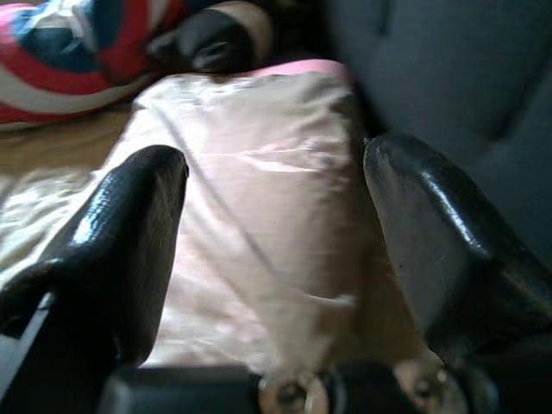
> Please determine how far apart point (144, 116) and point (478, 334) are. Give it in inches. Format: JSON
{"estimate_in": 21.1}
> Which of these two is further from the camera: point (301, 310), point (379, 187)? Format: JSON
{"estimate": "point (301, 310)"}
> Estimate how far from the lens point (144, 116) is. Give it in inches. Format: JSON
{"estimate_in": 20.3}
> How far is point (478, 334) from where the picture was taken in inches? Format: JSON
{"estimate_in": 2.3}
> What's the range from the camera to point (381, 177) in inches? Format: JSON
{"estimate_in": 3.5}
